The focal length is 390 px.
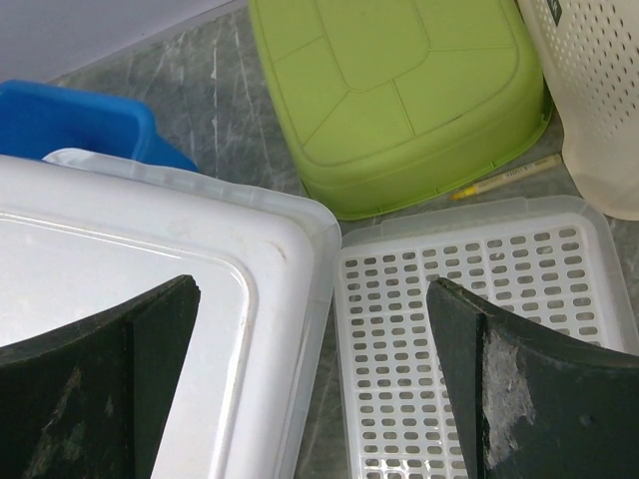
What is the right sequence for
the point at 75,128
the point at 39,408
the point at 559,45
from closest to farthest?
the point at 39,408, the point at 559,45, the point at 75,128

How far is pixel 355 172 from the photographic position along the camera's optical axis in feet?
1.19

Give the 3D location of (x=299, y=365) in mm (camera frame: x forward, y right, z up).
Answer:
(281, -20, -92)

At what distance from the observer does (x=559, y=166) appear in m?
0.37

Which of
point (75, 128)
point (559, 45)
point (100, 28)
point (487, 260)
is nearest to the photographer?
point (487, 260)

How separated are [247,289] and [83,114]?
0.38 metres

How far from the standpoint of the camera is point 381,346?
1.002 feet

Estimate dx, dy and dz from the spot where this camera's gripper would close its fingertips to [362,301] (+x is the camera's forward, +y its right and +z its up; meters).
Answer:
(0.166, 0.032, -0.035)

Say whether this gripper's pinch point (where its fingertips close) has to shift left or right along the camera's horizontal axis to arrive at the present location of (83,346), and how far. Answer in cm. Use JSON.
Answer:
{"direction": "left", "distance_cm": 4.5}

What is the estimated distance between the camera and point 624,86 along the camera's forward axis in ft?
0.80

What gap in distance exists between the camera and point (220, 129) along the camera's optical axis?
52.8 cm

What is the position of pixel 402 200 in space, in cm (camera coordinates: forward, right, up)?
(39.7, 7.7, 3.7)

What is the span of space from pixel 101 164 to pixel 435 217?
0.30 metres

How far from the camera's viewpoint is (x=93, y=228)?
25.7 centimetres

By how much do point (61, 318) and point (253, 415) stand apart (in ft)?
0.46

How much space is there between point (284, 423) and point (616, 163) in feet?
1.02

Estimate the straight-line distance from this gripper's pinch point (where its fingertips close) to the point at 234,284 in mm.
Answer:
124

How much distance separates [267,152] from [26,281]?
30.0cm

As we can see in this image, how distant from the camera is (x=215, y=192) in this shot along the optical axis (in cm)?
28.9

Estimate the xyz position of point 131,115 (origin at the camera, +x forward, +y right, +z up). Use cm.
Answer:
(41.7, -21.0, 13.0)

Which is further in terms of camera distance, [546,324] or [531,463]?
[546,324]

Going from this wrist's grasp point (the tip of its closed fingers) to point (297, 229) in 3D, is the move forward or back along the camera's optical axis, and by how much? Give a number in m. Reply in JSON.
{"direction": "forward", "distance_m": 0.128}

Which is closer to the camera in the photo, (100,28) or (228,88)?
(228,88)

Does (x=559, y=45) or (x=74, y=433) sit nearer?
(x=74, y=433)

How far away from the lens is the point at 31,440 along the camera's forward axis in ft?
0.21

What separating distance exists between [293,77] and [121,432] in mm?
375

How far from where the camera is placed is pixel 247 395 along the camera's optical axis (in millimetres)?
254
